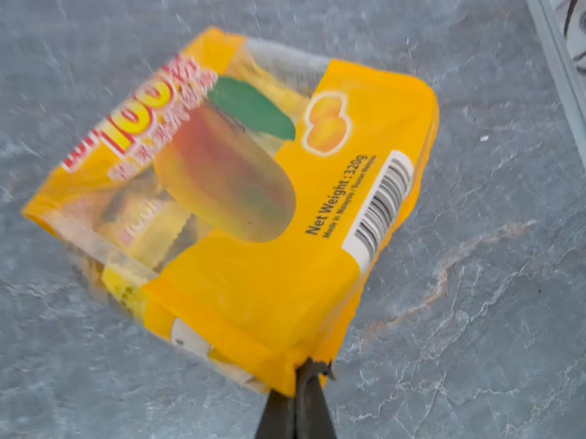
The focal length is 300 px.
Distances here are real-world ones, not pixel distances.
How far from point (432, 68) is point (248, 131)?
0.688 ft

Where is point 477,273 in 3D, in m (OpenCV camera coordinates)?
(0.138, 0.037, 0.230)

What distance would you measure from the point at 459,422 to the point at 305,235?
18.9 cm

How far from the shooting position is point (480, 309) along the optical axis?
0.225 meters

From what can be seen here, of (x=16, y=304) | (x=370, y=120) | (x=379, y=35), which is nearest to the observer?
(x=370, y=120)

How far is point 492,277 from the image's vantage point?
23.1cm

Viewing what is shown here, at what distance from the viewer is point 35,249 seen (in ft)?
0.628

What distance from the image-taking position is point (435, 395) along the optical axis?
20.7cm

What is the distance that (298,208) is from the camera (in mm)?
111

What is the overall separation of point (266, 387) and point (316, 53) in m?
0.242

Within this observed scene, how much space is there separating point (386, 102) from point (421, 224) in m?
0.121

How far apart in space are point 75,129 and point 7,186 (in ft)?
0.171

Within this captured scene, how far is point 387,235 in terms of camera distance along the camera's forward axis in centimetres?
12.1

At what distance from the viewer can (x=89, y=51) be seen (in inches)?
8.79

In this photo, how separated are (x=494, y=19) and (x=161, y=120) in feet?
1.078

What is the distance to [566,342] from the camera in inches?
9.01

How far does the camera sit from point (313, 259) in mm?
95

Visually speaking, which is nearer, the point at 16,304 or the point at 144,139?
the point at 144,139

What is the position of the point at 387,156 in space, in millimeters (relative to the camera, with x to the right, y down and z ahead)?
(38, -24, 120)

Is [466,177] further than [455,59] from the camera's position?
No

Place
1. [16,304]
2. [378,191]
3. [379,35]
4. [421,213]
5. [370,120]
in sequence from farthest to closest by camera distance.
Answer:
[379,35]
[421,213]
[16,304]
[370,120]
[378,191]

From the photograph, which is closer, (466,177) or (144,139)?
(144,139)

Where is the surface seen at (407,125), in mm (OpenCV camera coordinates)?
(49, -38, 130)
